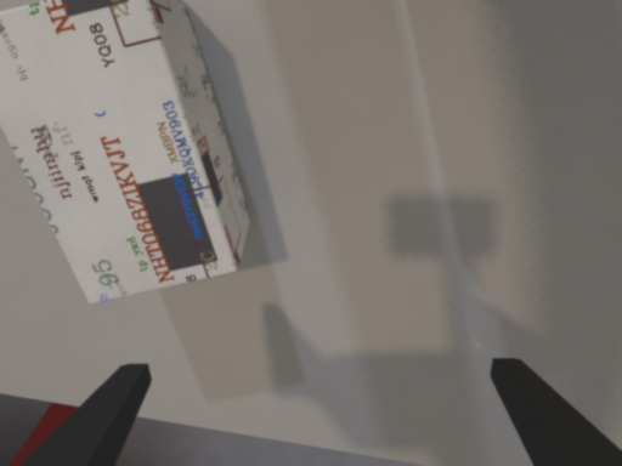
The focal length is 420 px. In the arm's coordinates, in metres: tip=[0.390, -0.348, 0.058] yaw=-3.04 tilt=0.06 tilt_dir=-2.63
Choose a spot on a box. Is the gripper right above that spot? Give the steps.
Box: pixel (122, 142)
Going straight down, the gripper lands at: (305, 235)
Offset right in the picture ≈ -0.059 m
Offset up in the picture ≈ 0.059 m
Picture right, in the arm's axes = (cos(yaw), sin(yaw)) = (cos(-3.04), sin(-3.04)) = (-0.995, -0.101)
Picture up, in the arm's axes = (-sin(yaw), cos(yaw)) = (0.101, -0.995)
Move = offset right * picture right + offset up * picture up = -0.059 * (-0.995, -0.101) + 0.059 * (0.101, -0.995) = (0.065, -0.053) m
New position = tip + move = (0.390, -0.348) + (0.065, -0.053) = (0.455, -0.401) m
Distance to move = sqrt(0.065^2 + (-0.053)^2) = 0.084 m
Lined up (within 0.02 m)? 0.084 >= 0.02, so no
